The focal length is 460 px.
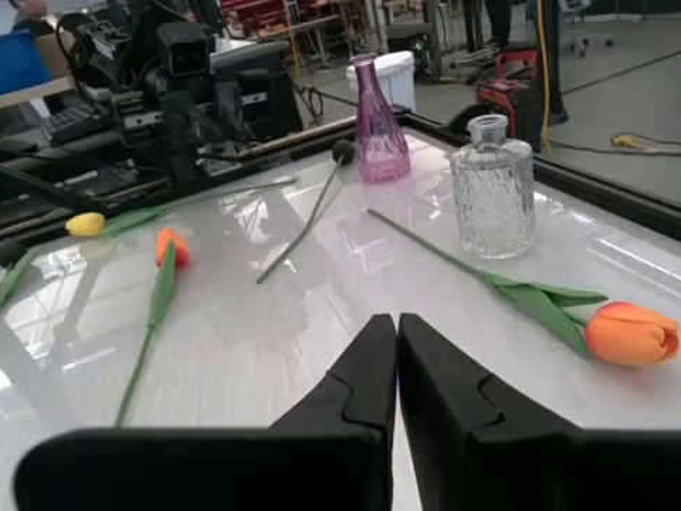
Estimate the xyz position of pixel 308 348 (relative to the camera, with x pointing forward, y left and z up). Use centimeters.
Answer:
(33.8, 2.3, -6.8)

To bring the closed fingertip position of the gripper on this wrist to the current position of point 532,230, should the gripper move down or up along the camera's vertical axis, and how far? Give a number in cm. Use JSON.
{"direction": "up", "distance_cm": 4.0}

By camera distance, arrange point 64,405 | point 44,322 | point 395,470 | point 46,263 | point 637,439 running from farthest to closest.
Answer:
point 46,263, point 44,322, point 64,405, point 395,470, point 637,439

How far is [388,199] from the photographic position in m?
0.536

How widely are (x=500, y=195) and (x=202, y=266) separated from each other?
1.037 feet

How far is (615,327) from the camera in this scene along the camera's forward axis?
0.247 metres

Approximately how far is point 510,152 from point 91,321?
0.411m

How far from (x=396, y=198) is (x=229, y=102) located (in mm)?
216

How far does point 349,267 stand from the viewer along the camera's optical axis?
1.391 ft

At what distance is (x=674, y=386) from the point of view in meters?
0.234

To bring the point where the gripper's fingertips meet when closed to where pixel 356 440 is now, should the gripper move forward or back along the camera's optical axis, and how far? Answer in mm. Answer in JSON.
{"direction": "back", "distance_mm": 73}

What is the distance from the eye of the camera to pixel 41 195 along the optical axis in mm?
658

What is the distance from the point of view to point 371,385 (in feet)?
0.227

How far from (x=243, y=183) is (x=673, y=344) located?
60.0 centimetres

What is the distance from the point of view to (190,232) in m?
0.591

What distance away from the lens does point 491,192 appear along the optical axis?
0.352 metres

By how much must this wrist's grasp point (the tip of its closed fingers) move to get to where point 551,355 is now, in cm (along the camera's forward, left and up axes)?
(16.5, -11.4, -4.1)

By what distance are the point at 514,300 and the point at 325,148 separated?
1.682 ft

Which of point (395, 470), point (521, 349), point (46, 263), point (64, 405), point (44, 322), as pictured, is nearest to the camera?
point (395, 470)

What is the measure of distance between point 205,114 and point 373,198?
21.6 centimetres

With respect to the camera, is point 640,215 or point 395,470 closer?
point 395,470

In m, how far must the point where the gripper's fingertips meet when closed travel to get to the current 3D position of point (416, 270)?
0.290

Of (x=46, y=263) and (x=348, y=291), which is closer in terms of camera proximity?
(x=348, y=291)

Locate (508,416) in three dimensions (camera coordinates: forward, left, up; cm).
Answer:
(6.0, -2.2, -2.2)

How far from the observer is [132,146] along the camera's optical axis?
1.661 ft

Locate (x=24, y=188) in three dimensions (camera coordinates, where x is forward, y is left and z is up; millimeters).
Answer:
(648, 440, 94)

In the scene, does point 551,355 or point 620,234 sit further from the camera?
point 620,234
